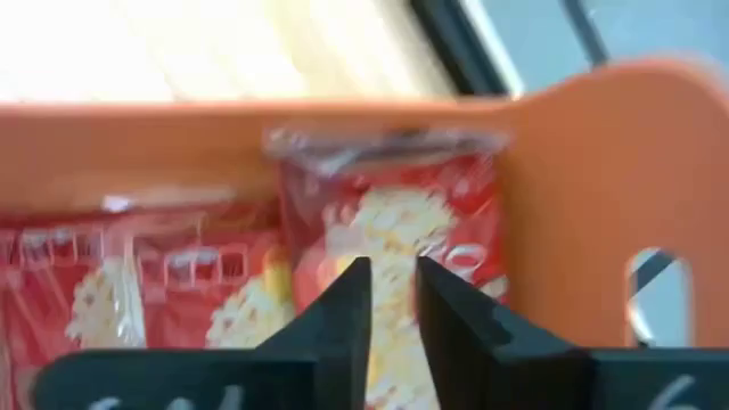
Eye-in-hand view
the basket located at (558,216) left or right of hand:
Right
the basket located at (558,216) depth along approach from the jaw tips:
4.2cm
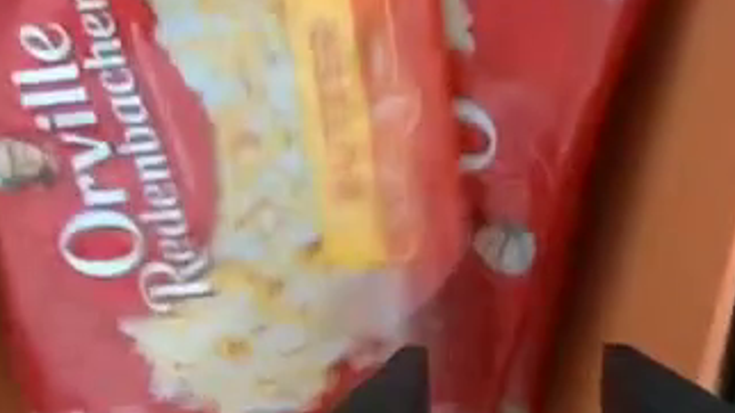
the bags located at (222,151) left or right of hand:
Left
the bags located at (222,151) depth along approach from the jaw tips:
5.1cm
